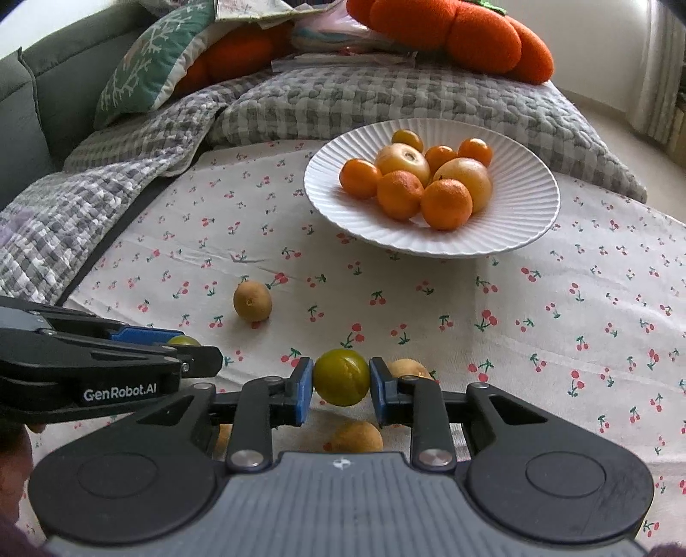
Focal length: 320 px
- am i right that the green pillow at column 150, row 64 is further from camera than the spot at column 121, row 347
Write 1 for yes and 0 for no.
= 1
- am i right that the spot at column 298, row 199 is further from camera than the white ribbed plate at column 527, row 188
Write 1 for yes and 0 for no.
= 1
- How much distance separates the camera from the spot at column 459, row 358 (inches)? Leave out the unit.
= 7.1
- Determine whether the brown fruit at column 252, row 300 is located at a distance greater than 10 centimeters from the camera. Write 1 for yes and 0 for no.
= 1
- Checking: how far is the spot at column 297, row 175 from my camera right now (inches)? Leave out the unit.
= 13.2
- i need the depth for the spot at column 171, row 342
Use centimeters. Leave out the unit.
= 16.5
